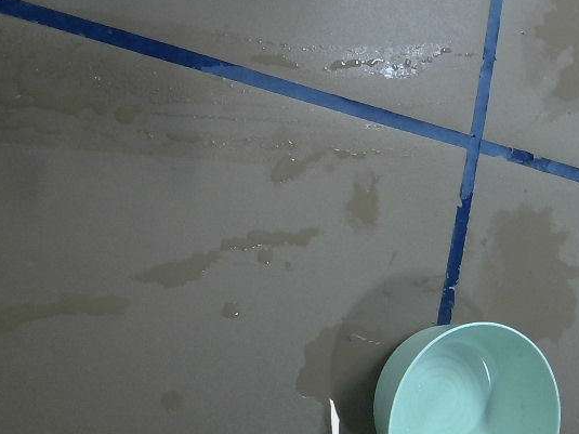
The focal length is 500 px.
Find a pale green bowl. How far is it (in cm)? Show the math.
Position in the image: (471, 382)
Edges: (378, 382), (555, 382)
Size in the image = 555 - 378 = 177 px
Real size ≈ 11.1 cm
Distance = focal length × real size / size in the image = 500 × 11.1 / 177 = 31.4 cm
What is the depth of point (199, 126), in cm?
29.9
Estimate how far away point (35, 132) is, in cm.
27.2
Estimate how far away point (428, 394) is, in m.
0.330
